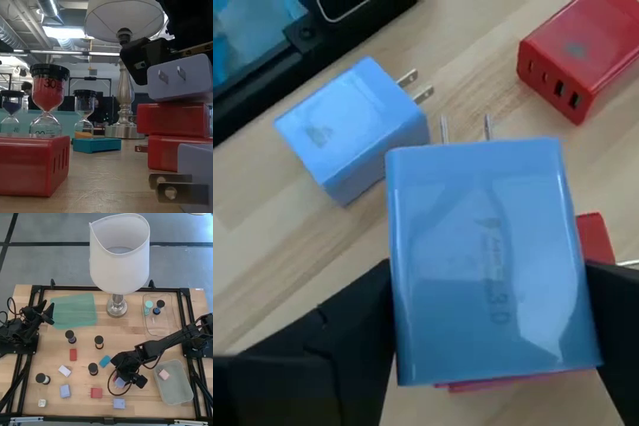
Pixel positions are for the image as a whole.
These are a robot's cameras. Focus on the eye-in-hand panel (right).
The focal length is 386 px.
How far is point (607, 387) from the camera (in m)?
0.086
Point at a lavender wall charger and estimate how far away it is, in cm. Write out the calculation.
Position in the image: (488, 260)
Edges: (480, 143), (500, 378)
Size in the image = √((500 − 480)² + (378 − 143)²) = 236 px
Physical size ≈ 5.2 cm
Depth = focal length × physical size ÷ size in the image = 386 × 5.2 ÷ 236 = 8.5 cm
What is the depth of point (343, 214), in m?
0.185
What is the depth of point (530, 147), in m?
0.093
